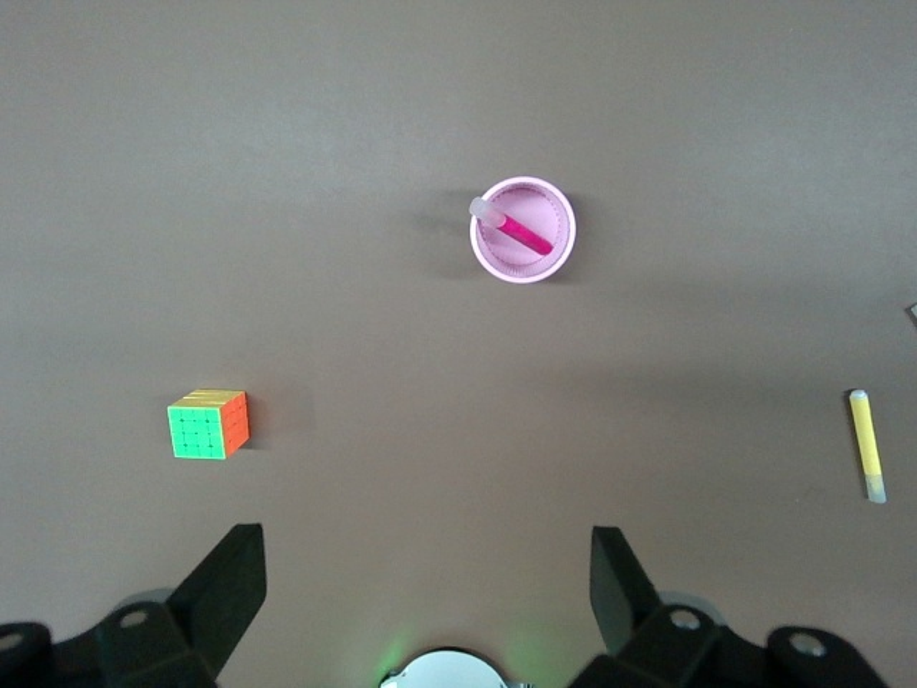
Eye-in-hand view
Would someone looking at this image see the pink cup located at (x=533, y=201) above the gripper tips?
yes
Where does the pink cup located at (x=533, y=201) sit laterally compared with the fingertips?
0.080 m right
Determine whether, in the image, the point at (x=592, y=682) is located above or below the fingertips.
below
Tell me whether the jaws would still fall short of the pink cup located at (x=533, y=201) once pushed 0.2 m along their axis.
yes
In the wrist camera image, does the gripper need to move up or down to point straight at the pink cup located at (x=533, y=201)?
up
